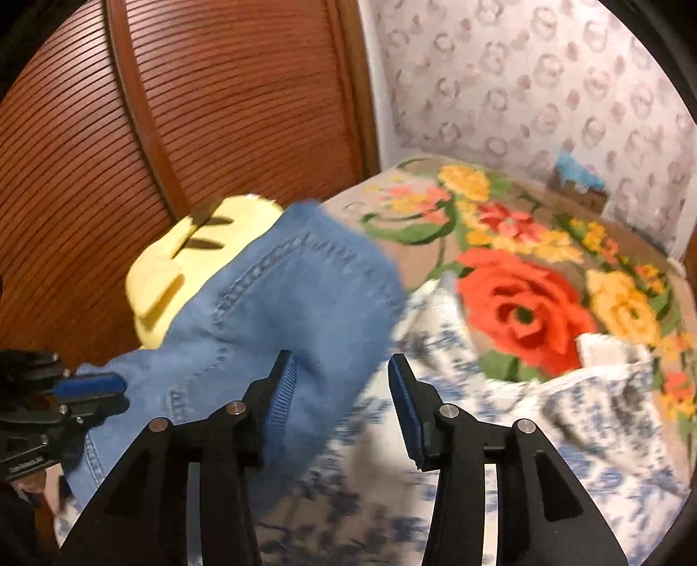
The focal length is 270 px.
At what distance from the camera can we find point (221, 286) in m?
0.169

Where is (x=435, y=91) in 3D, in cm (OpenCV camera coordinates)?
(61.4, -127.3, 130.9)

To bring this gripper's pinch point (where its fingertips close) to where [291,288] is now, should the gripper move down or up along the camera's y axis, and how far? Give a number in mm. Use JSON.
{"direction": "up", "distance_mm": 37}

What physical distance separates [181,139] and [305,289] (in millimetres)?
603

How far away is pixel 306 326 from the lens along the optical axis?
5.32 inches

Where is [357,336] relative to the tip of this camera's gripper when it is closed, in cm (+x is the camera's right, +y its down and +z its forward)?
(0.8, -1.1, 1.0)

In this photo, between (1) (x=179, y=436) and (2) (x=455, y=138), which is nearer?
(1) (x=179, y=436)

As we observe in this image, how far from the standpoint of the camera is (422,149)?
1.690 meters

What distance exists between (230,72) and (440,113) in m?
1.458

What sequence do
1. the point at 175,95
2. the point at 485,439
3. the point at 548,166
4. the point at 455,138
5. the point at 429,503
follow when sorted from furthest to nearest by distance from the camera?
1. the point at 455,138
2. the point at 548,166
3. the point at 175,95
4. the point at 429,503
5. the point at 485,439

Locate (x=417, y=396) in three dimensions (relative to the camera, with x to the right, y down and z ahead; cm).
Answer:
(2.7, 3.8, 8.7)

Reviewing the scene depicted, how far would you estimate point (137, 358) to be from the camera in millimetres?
155

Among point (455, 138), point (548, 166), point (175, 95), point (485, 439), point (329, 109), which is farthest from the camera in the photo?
point (455, 138)

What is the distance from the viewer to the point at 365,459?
14.0 centimetres

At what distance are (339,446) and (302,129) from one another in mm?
842

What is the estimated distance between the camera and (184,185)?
1.754 feet

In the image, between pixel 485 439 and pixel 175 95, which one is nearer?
pixel 485 439

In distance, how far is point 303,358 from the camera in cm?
13.4

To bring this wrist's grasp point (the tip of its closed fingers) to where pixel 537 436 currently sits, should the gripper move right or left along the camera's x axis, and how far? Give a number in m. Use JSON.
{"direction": "right", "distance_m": 0.060}

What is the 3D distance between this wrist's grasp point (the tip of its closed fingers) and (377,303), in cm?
3.9

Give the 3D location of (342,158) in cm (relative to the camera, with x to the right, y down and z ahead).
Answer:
(0.7, -48.6, 92.2)

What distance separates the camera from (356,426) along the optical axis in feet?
0.512

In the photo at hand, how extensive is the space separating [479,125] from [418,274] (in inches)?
55.31

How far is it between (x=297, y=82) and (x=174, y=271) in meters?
0.661

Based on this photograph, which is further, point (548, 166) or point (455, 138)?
point (455, 138)

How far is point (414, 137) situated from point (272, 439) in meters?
2.025

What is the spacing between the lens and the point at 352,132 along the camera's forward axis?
0.899 meters
